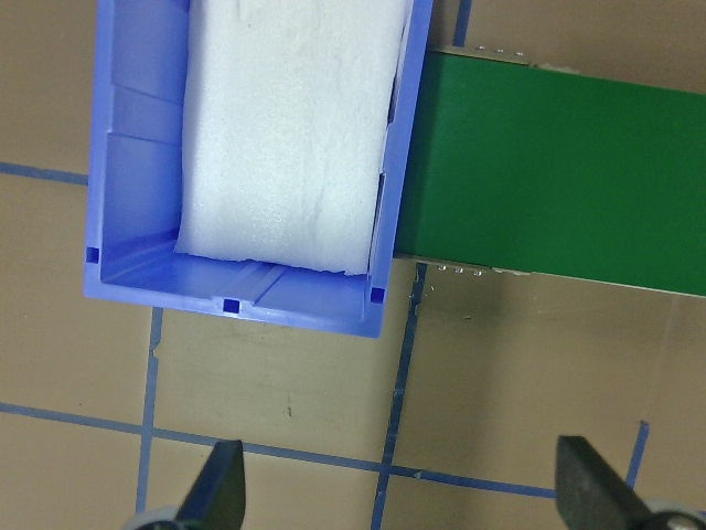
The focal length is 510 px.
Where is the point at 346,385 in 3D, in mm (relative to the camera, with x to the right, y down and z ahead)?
(-9, 115, 494)

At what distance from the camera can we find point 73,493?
20.68 inches

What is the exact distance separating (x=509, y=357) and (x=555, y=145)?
0.204 m

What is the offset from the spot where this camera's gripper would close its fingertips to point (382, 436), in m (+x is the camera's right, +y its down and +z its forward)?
(0.013, 0.109, 0.342)

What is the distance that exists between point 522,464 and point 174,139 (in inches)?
17.29

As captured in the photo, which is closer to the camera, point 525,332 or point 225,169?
point 225,169

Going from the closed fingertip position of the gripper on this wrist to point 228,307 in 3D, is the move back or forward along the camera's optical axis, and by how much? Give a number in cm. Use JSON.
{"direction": "forward", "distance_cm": 17.8}

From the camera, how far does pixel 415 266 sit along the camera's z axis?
1.543ft

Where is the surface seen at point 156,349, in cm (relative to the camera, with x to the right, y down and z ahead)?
(-19.3, 7.9, 49.3)

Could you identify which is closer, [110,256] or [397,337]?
[110,256]

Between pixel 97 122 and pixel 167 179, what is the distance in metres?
0.096

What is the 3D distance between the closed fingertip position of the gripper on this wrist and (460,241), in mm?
253

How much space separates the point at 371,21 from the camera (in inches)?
15.88

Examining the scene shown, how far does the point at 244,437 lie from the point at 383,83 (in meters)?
0.357

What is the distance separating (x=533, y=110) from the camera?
37.5cm

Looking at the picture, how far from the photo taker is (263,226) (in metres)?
0.433

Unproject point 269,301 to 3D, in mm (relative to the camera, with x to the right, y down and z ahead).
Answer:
(-59, 24, 350)

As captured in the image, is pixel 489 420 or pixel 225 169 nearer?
pixel 225 169

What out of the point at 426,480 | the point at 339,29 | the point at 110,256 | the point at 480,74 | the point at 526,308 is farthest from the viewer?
the point at 426,480

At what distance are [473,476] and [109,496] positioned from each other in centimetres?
37.1

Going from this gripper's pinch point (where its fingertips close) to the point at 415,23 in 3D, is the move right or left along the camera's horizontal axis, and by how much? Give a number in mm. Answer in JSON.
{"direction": "right", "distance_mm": 23}

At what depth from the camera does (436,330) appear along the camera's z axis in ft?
1.577

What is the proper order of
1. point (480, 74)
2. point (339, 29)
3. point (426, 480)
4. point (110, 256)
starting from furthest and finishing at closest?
point (426, 480) > point (339, 29) > point (480, 74) > point (110, 256)

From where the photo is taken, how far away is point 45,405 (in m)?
0.508

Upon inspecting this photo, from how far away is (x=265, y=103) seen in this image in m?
0.416

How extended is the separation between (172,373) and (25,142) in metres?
0.250

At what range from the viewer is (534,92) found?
1.223 ft
